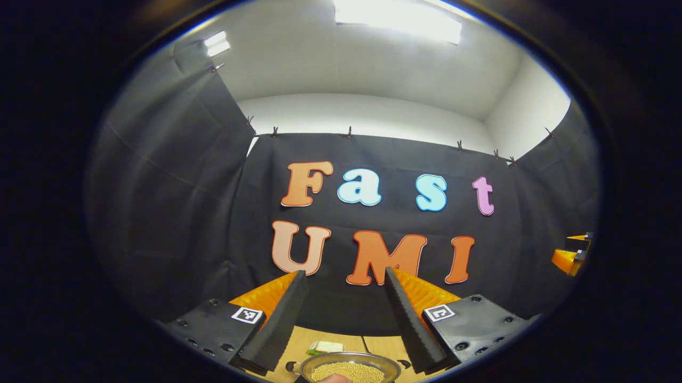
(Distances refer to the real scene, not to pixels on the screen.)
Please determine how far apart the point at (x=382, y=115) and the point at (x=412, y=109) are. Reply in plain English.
Straight-line distance, the point at (x=382, y=115) to the point at (x=412, y=109): 49.6 cm.
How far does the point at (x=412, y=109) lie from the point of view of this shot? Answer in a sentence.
The range from the camera to the point at (x=412, y=109) is 191.5 cm.
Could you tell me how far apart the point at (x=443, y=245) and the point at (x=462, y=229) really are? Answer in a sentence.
In the real scene, the point at (x=443, y=245) and the point at (x=462, y=229) are separated by 14.4 cm, point to point.
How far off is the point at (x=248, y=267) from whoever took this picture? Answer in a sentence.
The point at (x=248, y=267) has a depth from the camera of 74.5 cm.
